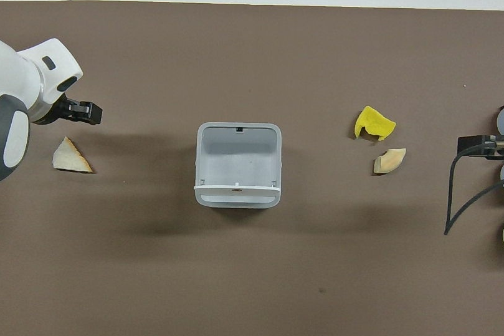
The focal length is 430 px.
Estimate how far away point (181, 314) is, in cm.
84.4
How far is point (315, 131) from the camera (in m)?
0.893
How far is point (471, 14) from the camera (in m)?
0.936
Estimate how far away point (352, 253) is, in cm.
86.0
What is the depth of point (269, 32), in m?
0.926
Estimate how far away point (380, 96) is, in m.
0.903
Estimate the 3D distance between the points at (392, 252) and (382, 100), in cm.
31.6
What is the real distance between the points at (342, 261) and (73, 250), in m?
0.538
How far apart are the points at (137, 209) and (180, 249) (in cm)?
11.8
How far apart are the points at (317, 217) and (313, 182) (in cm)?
7.2
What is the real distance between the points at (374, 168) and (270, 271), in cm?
30.0
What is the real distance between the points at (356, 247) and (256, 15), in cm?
53.5
